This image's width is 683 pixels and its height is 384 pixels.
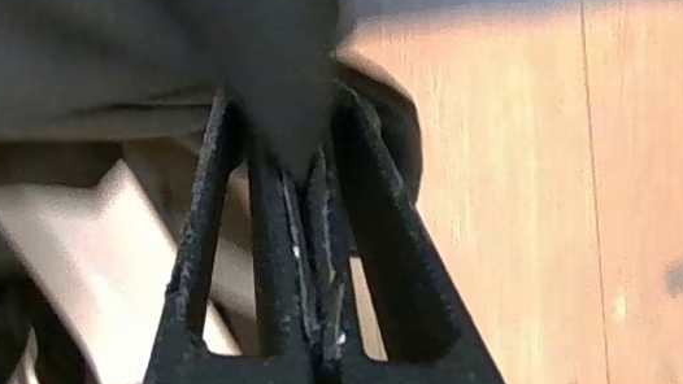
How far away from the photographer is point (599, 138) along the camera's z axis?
0.69 m

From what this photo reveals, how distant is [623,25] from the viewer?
2.153ft

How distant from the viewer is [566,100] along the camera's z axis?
67.8 centimetres

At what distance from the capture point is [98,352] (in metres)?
0.51

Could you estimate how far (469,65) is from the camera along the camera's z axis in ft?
2.20

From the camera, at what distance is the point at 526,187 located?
70.6 cm

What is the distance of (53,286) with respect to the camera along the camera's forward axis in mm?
494

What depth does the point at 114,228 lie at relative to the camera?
0.51 m

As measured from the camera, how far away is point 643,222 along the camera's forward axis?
2.334 ft
